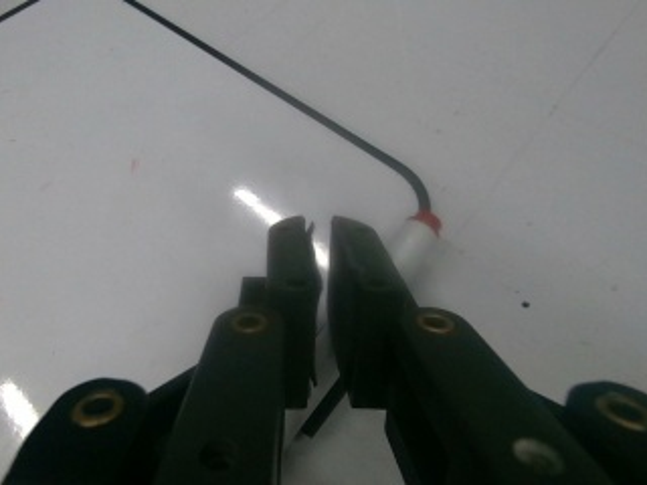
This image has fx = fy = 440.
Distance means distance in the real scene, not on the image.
Tell me the distance between point [542, 249] and point [89, 227].
141 mm
Give me the depth of point [381, 463].
108 mm
which of point [215, 55] and point [89, 227] does the camera see from farther away
Point [215, 55]
camera to point [461, 283] distance pls
132 mm
what is distance of point [271, 164] to the camera
148 mm
Looking at this photo, what's the depth of point [542, 249]?
138 mm
What's the camera's distance to point [41, 120]?
156 mm
Find the distance between point [381, 463] and point [41, 120].
164 mm
